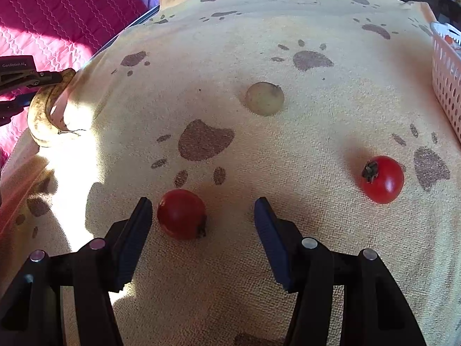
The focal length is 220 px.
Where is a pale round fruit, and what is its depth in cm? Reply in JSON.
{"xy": [265, 99], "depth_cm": 15.1}
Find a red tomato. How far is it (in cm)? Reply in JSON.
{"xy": [181, 214], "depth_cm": 11.3}
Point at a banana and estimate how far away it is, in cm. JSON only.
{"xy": [40, 117], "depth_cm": 19.7}
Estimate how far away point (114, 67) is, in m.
0.29
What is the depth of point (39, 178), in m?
0.19
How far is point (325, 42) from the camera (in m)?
0.20
